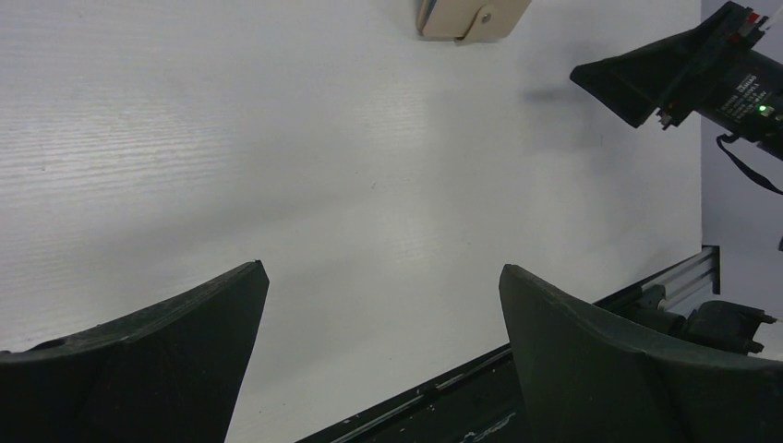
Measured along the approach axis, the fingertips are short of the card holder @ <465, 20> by 0.281 m.
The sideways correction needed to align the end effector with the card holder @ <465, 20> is 0.062 m to the right.
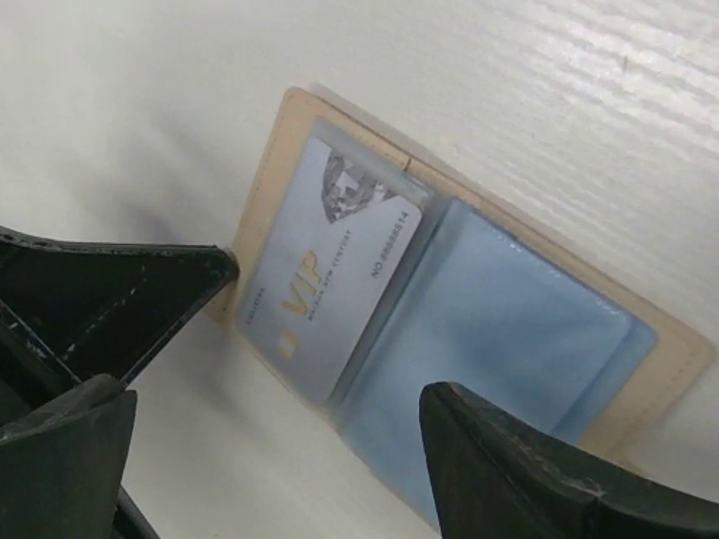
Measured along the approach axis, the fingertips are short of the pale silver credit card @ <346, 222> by 0.090 m.
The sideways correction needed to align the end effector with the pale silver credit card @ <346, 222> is 0.025 m to the right.
